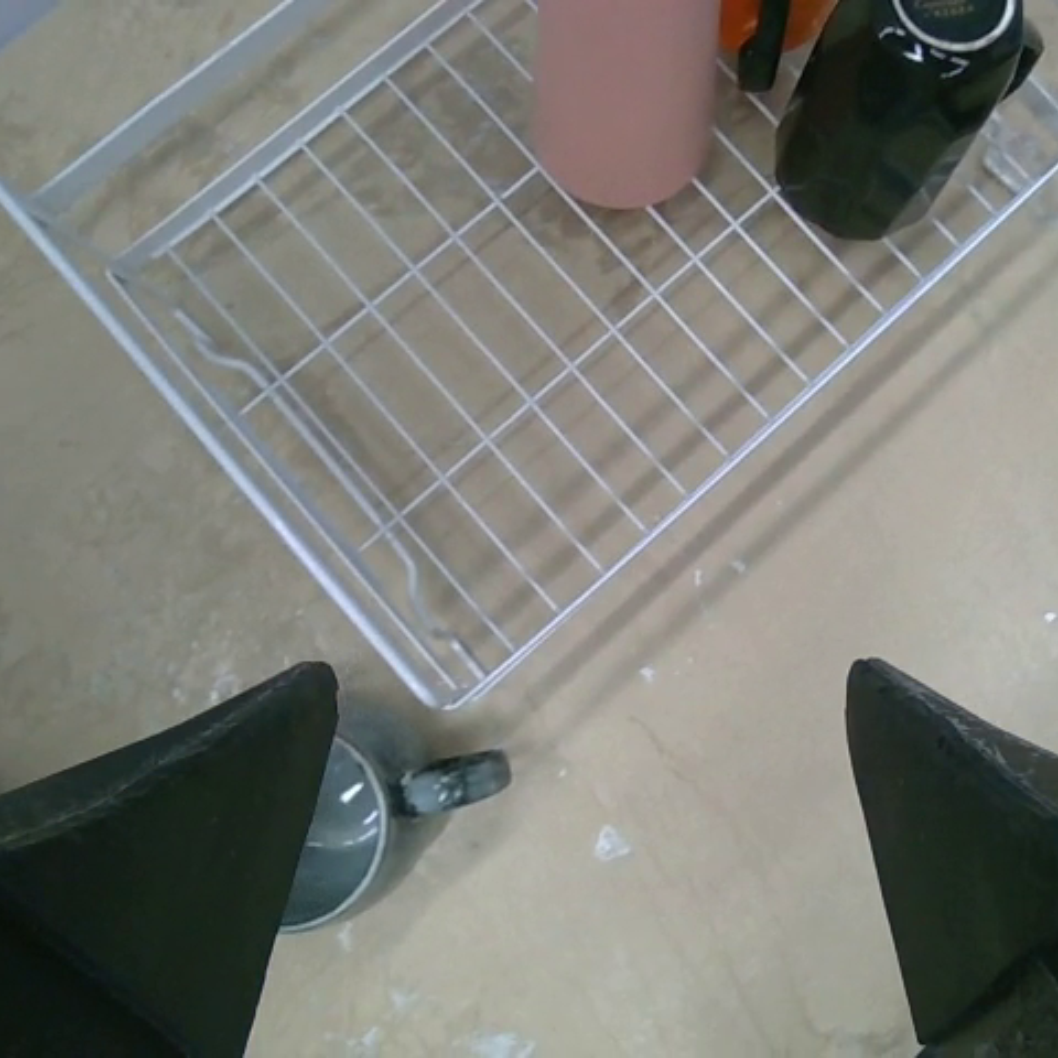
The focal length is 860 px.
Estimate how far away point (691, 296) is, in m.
0.45
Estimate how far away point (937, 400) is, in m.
0.46
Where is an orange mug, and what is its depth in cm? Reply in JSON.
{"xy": [761, 31], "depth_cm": 37.1}
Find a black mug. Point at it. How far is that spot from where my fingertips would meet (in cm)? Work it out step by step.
Where the fingertips would meet: pixel (589, 681), depth ≈ 14.8 cm
Black mug: pixel (902, 82), depth ≈ 31.6 cm
Forward = object depth − fingertip depth = 31.6 − 14.8 = 16.8 cm
Right of the fingertips ≈ 10.7 cm
Down from the fingertips ≈ -19.4 cm
Straight-line distance = √(forward² + right² + down²) = √(16.8² + 10.7² + (-19.4)²) = 27.8 cm
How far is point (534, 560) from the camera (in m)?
0.43
